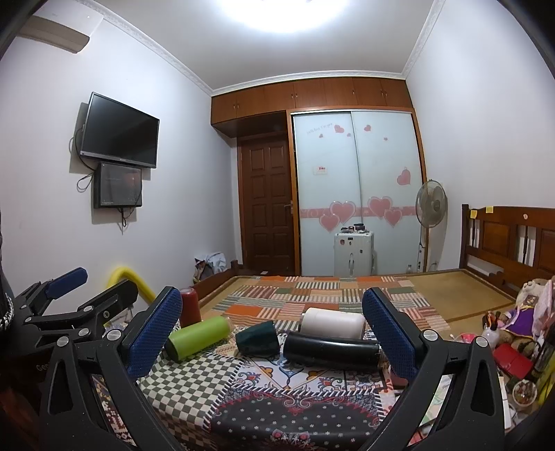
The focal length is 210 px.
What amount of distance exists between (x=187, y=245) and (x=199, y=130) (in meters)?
1.35

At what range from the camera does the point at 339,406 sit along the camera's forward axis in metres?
0.24

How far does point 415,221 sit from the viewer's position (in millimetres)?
2003

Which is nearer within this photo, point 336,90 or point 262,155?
point 336,90

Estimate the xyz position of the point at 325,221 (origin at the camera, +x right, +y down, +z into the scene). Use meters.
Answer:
(0.596, -0.097, 2.305)

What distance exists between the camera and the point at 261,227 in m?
3.11

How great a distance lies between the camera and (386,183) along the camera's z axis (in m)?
2.07

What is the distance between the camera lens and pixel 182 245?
197.8 centimetres

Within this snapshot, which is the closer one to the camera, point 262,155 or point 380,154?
point 380,154

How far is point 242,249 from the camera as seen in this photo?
3221 millimetres

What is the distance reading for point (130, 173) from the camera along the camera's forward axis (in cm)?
124.0

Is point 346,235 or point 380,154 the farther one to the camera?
point 380,154

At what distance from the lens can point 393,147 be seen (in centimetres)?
199.9

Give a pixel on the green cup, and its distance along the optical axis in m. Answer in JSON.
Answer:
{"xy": [198, 337], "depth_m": 0.415}

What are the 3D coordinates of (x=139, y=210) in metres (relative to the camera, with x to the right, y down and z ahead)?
(-1.017, -0.149, 1.434)

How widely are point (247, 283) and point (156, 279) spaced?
2.627 ft

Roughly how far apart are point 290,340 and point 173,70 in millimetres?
2492

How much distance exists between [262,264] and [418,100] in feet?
10.03

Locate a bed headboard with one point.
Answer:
(510, 239)
